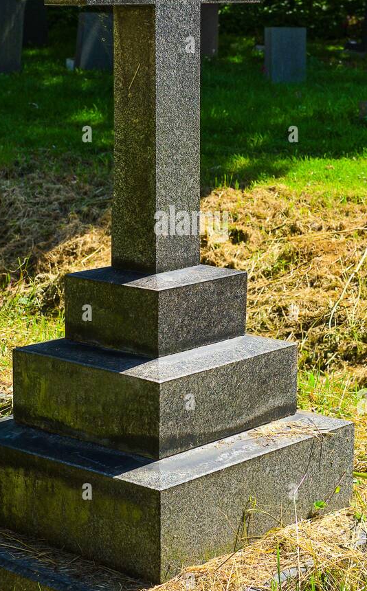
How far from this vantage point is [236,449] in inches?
150

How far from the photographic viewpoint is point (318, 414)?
4.48 meters

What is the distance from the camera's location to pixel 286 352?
4.10 meters

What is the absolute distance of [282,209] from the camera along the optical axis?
23.4ft

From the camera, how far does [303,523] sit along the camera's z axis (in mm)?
3953

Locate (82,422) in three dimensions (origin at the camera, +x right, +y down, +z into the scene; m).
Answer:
(-0.36, 0.44, 3.84)

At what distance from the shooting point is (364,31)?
17.3 m

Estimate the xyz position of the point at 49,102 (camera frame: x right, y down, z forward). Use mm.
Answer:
(-1327, -1911, 10682)

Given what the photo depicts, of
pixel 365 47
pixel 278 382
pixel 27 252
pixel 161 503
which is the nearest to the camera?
pixel 161 503

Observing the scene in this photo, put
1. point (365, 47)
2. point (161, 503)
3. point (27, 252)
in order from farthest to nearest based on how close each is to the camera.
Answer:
1. point (365, 47)
2. point (27, 252)
3. point (161, 503)

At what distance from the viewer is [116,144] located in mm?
3868

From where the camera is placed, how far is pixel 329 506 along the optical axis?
4117 mm

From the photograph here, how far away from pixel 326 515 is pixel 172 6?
194cm

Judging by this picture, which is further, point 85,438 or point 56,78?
point 56,78

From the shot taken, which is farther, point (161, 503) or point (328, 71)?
point (328, 71)

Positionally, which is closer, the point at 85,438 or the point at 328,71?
the point at 85,438

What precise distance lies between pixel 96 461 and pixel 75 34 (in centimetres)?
1453

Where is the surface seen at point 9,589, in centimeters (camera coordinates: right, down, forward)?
(-58, 97, 365)

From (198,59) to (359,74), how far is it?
1023 centimetres

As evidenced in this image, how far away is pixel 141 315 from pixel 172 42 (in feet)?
3.13

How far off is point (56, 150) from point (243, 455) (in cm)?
538

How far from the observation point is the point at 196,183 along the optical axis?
393 cm

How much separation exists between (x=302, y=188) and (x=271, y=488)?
3909 millimetres
